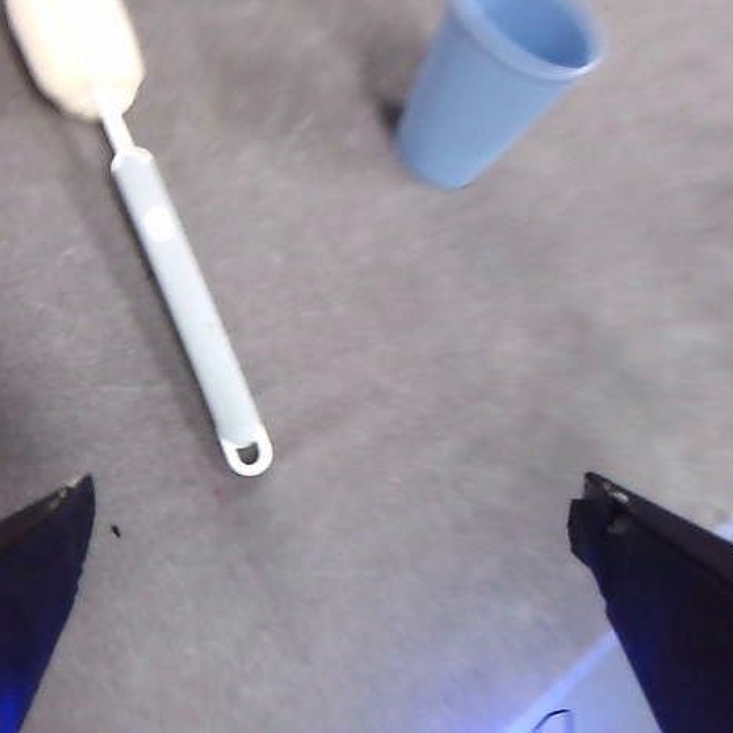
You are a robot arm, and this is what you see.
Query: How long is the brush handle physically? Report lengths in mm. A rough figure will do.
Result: 168 mm.
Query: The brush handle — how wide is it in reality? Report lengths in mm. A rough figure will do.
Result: 19 mm.
